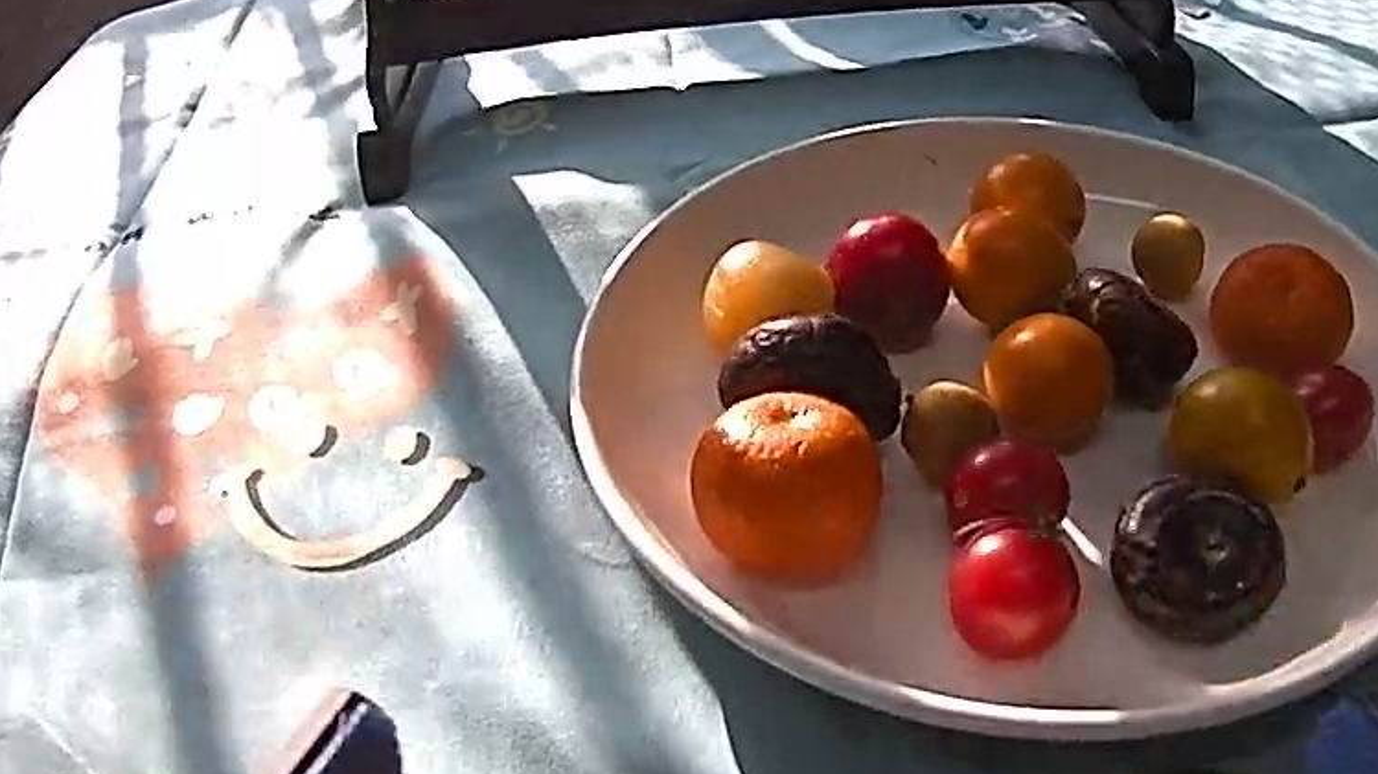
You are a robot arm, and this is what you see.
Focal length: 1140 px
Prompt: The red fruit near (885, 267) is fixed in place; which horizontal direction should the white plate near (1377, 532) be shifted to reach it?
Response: Left

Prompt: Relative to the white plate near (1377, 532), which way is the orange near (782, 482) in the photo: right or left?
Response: Left

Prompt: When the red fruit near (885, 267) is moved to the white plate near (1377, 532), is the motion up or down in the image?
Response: Down

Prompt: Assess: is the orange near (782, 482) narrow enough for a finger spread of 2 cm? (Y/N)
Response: N

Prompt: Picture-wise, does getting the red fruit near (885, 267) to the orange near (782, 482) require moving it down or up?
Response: Down

